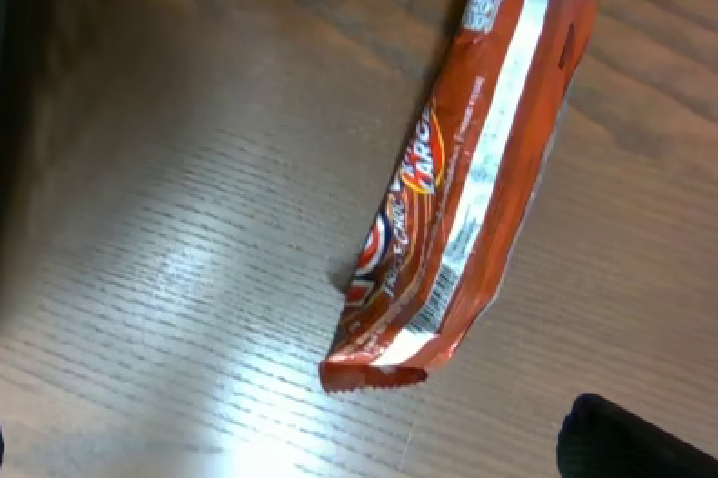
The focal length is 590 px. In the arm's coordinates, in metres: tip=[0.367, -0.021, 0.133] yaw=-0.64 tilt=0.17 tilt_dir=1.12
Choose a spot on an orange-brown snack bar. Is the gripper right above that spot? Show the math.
Orange-brown snack bar: at (462, 164)
Going straight down, the gripper lands at: (285, 199)
Gap right in the picture ≈ 0.057 m
Gap up in the picture ≈ 0.022 m
Picture right, in the arm's axes = (cos(yaw), sin(yaw)) = (cos(-0.64), sin(-0.64)) = (0.802, -0.597)
Picture up, in the arm's axes = (-sin(yaw), cos(yaw)) = (0.597, 0.802)
Move = gap right · picture right + gap up · picture up = 0.057 · (0.802, -0.597) + 0.022 · (0.597, 0.802) = (0.059, -0.016) m
New position = tip + move = (0.367, -0.021) + (0.059, -0.016) = (0.426, -0.037) m
Distance to move = √(0.059² + (-0.016)²) = 0.061 m
Lined up (within 0.02 m)? 0.061 ≥ 0.02, so no
